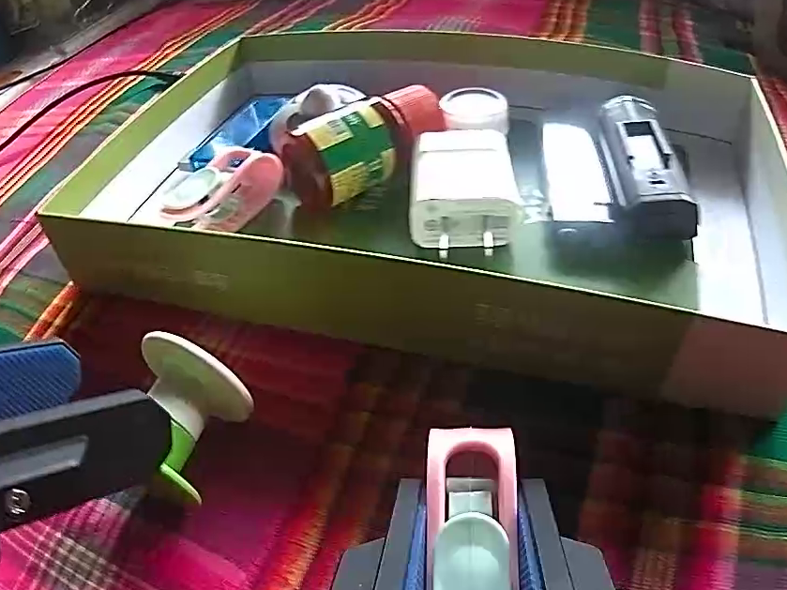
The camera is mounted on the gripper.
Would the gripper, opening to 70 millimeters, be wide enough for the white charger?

Yes.

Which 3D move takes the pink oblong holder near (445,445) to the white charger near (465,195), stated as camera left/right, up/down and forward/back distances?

Right by 4 millimeters, up by 67 millimeters, forward by 53 millimeters.

